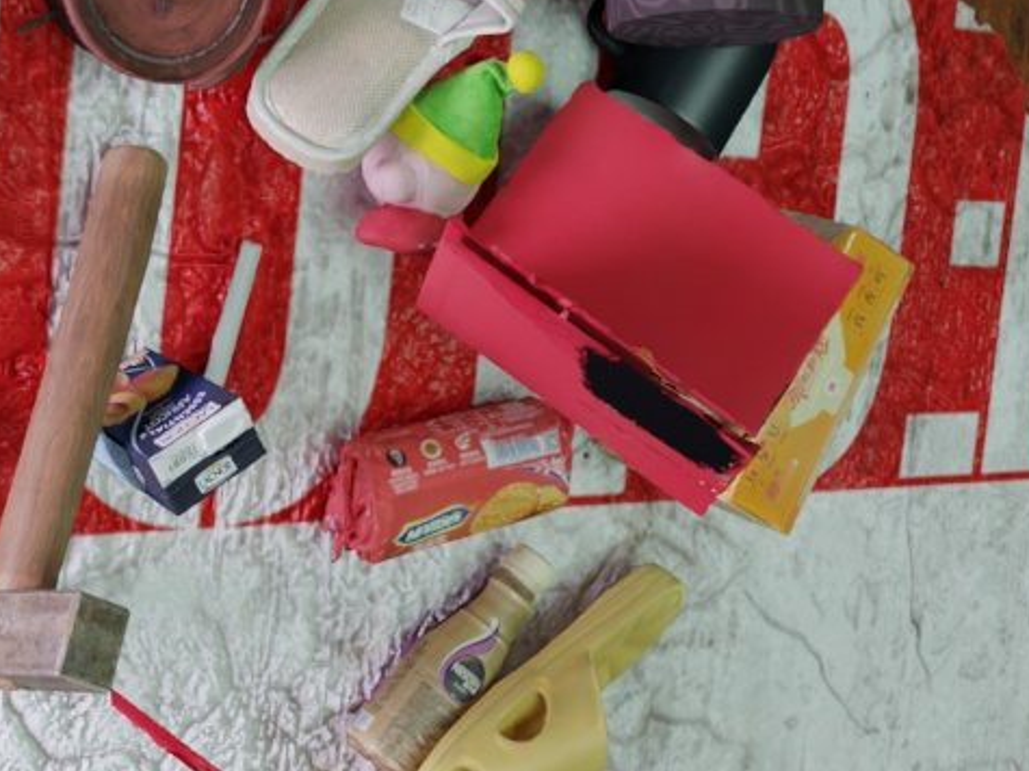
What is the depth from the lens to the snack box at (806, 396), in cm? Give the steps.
Opposite edges: (852, 225), (782, 532)
Physical size across the view ≈ 20.6 cm
Apparent size = sqrt((852 - 782)^2 + (532 - 225)^2) = 315 px
Focal length ≈ 1990 px
Distance from the camera = focal length * physical size / apparent size = 1990 * 20.6 / 315 = 130.1 cm
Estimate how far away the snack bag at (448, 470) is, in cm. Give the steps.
Opposite edges: (325, 513), (572, 442)
Physical size across the view ≈ 16.0 cm
Apparent size = sqrt((572 - 325)^2 + (513 - 442)^2) = 257 px
Distance from the camera = focal length * physical size / apparent size = 1990 * 16.0 / 257 = 123.9 cm
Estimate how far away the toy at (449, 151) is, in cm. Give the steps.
Opposite edges: (527, 49), (373, 247)
Physical size across the view ≈ 15.0 cm
Apparent size = sqrt((527 - 373)^2 + (247 - 49)^2) = 251 px
Distance from the camera = focal length * physical size / apparent size = 1990 * 15.0 / 251 = 118.9 cm
